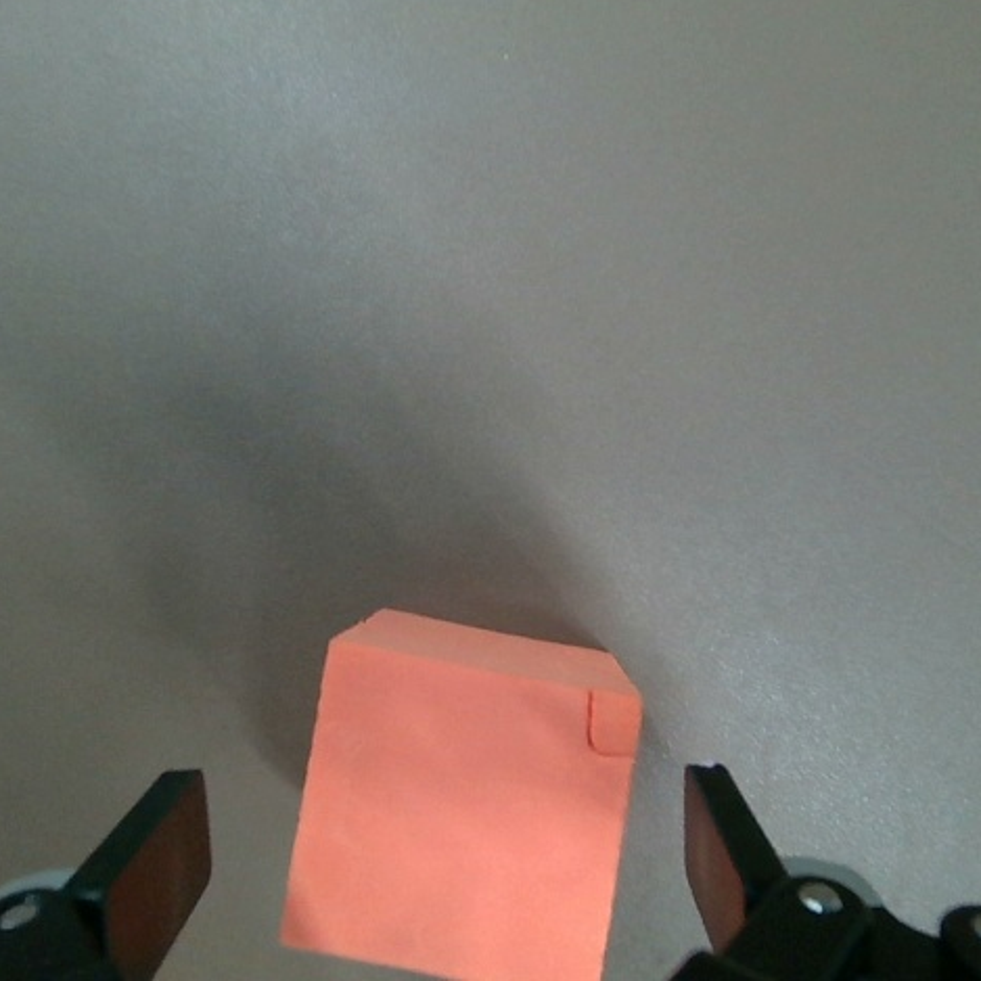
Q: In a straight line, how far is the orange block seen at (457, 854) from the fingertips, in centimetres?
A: 1.6 cm
